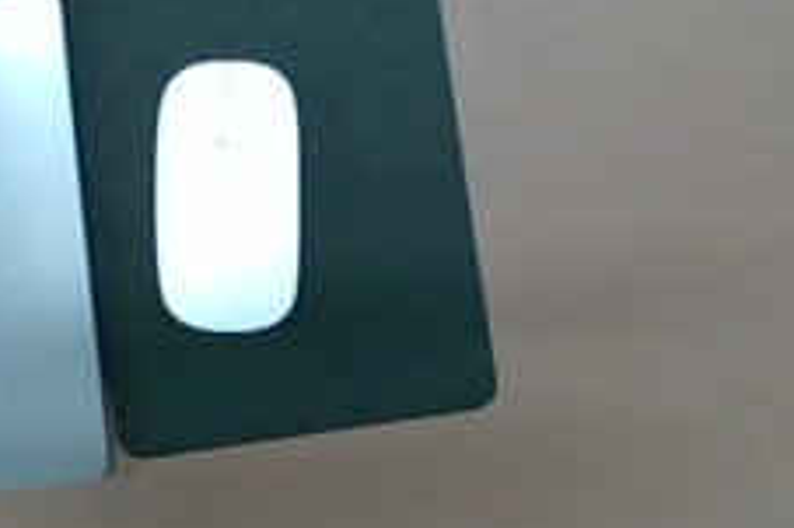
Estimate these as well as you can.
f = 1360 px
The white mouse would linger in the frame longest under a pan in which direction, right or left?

left

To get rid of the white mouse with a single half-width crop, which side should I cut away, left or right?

left

